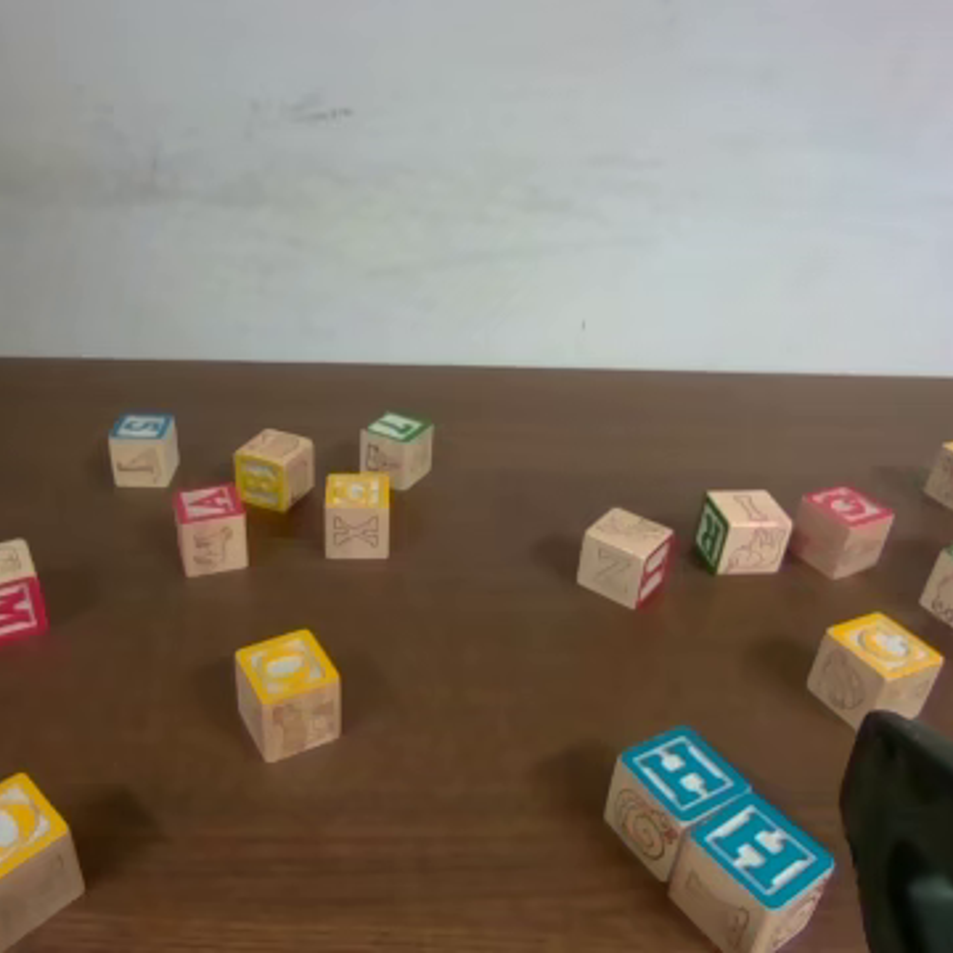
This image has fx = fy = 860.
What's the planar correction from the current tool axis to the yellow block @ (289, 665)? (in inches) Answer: It's 1.1 inches left and 4.9 inches down in the gripper's frame.
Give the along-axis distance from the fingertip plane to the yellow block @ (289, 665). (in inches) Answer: Around 7.1 inches forward.
